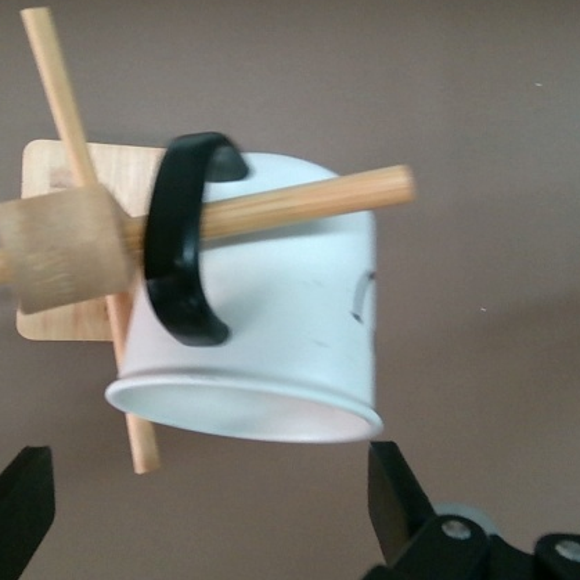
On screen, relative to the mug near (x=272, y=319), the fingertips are lower.
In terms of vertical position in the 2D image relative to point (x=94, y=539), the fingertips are further up.
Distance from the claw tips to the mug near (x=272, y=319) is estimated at 2 in.
